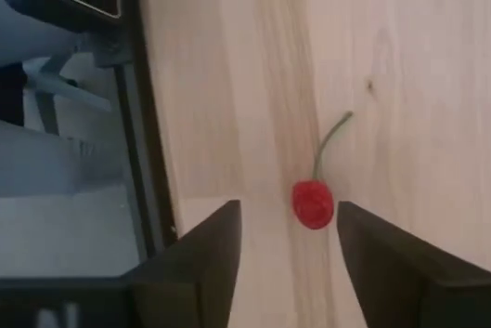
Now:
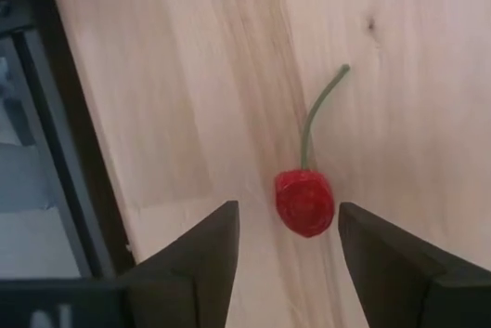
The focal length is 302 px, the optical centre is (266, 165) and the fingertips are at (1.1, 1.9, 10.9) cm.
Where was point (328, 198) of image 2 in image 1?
[330, 202]
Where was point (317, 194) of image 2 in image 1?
[323, 199]
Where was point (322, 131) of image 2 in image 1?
[329, 155]
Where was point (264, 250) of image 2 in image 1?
[279, 237]
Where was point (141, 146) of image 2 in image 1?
[195, 155]
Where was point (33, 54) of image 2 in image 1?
[127, 82]
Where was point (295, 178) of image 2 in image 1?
[308, 187]
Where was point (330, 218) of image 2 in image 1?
[331, 216]
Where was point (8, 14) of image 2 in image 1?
[116, 53]
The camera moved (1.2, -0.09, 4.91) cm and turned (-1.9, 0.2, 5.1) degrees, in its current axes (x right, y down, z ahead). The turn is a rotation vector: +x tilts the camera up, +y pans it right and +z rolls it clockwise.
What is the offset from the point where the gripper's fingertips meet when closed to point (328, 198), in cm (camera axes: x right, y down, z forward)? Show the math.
Match in image 1: (330, 202)
Lens distortion: small
Corrected for the turn = (330, 202) rotated by (1.9, -0.2, -5.1) degrees = (331, 186)
Disparity in y = 186 - 198 = -12 px
Pixels from centre = 186 - 165 = 21 px
Depth = (focal length * move down - pixels from centre * move ahead) / disparity = (302 * (-0.09) - 21 * 4.91) / (-12) = (-27.18 - 103.11) / (-12) = -130.29 / (-12) = 10.9 cm
Right of the camera = (x - centre x) * depth / focal length = (328 - 266) * 10.9 / 302 = 2.2 cm
Down from the camera = (y - centre y) * depth / focal length = (198 - 165) * 10.9 / 302 = 1.2 cm
From the fingertips = (right, down, depth) - fingertips = (2.2, 1.2, 10.9) - (1.1, 1.9, 10.9) = (1.1, -0.7, 0.0) cm
Between the fingers? yes
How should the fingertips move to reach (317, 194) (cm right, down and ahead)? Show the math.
Match in image 1: (323, 199)
Lens distortion: small
Corrected for the turn = (323, 199) rotated by (1.9, -0.2, -5.1) degrees = (324, 184)
Disparity in y = 184 - 194 = -10 px
Pixels from centre = 184 - 165 = 19 px
Depth = (focal length * move down - pixels from centre * move ahead) / disparity = (302 * (-0.09) - 19 * 4.91) / (-10) = (-27.18 - 93.29) / (-10) = -120.47 / (-10) = 12.0 cm
Right of the camera = (x - centre x) * depth / focal length = (317 - 266) * 12.0 / 302 = 2.0 cm
Down from the camera = (y - centre y) * depth / focal length = (194 - 165) * 12.0 / 302 = 1.2 cm
From the fingertips = (right, down, depth) - fingertips = (2.0, 1.2, 12.0) - (1.1, 1.9, 10.9) = (0.9, -0.7, 1.1) cm
Between the fingers? maybe
